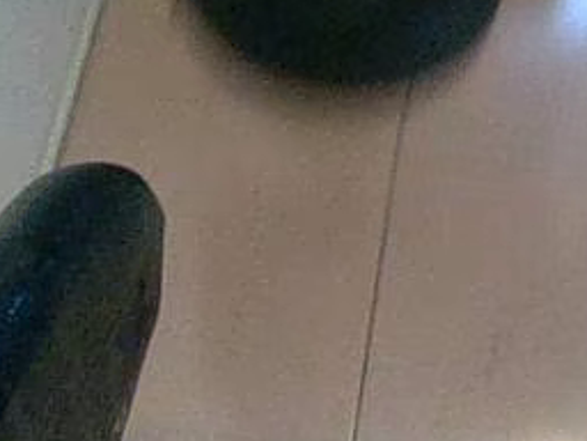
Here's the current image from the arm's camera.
In this image, the depth of the surface at (365, 99) is roughly 0.804 m.
From the lens, the surface at (95, 357) is about 0.081 m away.
From the camera's viewpoint, the farther of the surface at (8, 345) and the surface at (74, 90) is the surface at (74, 90).
Seen from the camera, the surface at (129, 288) lies at a depth of 0.092 m.
The surface at (3, 329) appears at a camera distance of 0.070 m.
From the lens, the surface at (303, 302) is about 0.763 m away.
Straight-line distance, the surface at (365, 99) to the surface at (8, 345): 0.749 m.
